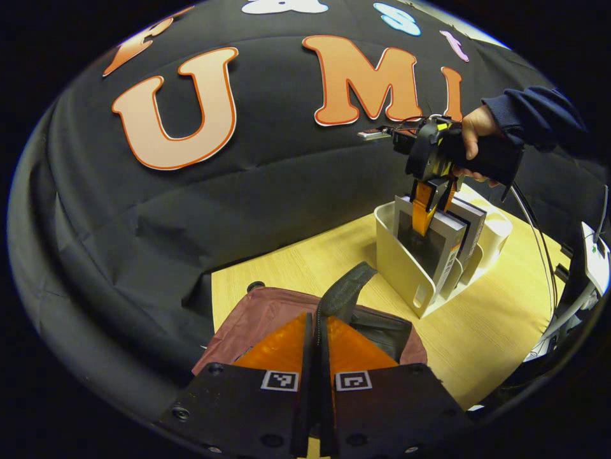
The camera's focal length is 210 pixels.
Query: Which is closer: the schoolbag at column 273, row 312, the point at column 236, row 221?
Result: the schoolbag at column 273, row 312
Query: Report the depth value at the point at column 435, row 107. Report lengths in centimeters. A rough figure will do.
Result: 47 cm
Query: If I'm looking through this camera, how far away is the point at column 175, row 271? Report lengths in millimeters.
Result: 517 mm
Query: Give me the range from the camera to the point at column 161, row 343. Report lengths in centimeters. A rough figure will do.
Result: 38 cm
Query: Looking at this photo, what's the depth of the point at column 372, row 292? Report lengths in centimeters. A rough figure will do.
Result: 47 cm
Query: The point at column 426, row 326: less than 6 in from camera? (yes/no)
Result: no
